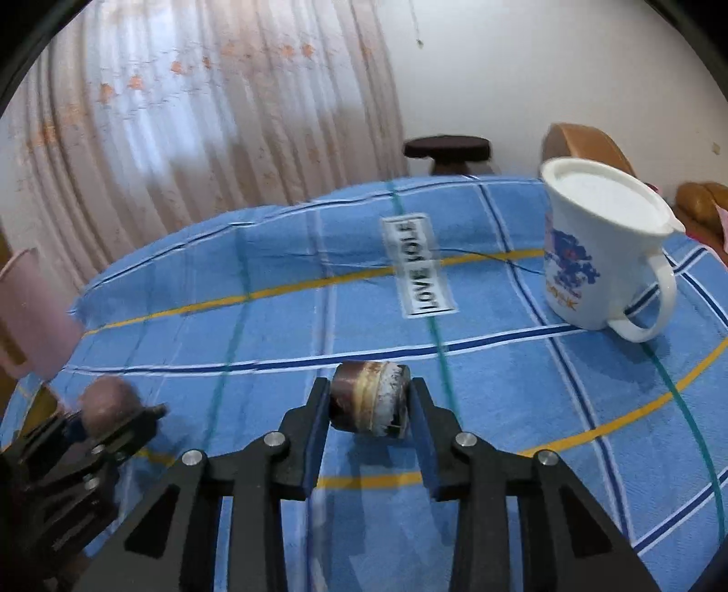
distance camera the spot at (570, 358)
Answer in centimetres. 14.4 cm
For this image, determine the depth of the spot at (357, 534). Answer in centimetres. 9.8 cm
What's the camera's distance to the spot at (596, 399) (centimetres)? 11.8 cm
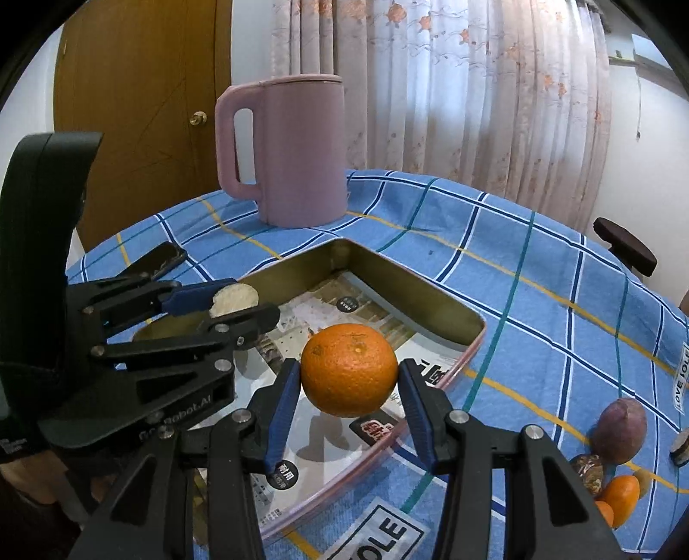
distance camera the spot at (236, 455)
Answer in centimetres. 5.6 cm
For this image, determine the depth of the spot at (277, 205). Answer in centimetres. 34.1 cm
What's the camera's distance to the spot at (153, 347) (centimetres)? 8.5 cm
